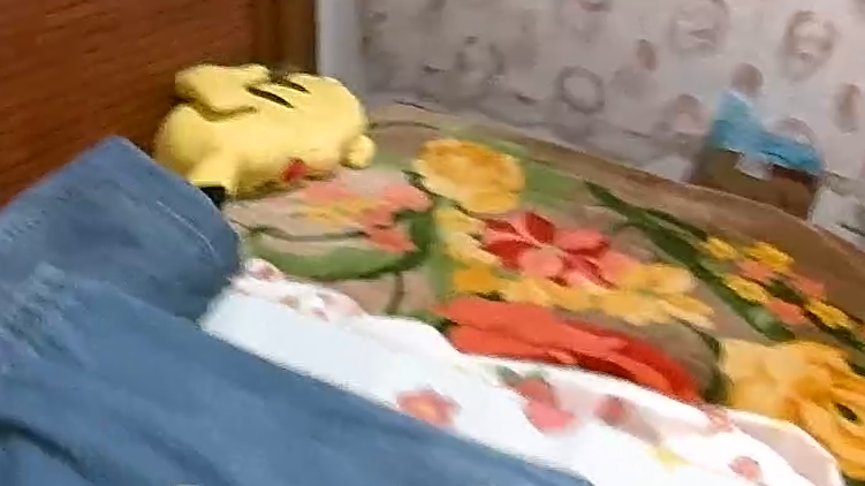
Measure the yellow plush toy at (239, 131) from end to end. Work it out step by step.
True span ≈ 33.4 cm
Edges: (156, 131), (369, 131)
Apparent span = 369 - 156 = 213 px
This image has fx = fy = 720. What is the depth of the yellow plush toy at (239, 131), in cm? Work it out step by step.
Depth = focal length · true span / apparent span = 720 · 33.4 / 213 = 112.9 cm
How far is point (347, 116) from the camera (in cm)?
111.2
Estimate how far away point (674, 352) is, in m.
0.855
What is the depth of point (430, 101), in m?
2.182
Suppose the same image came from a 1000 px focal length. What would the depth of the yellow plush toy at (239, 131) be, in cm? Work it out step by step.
Depth = focal length · true span / apparent span = 1000 · 33.4 / 213 = 156.8 cm
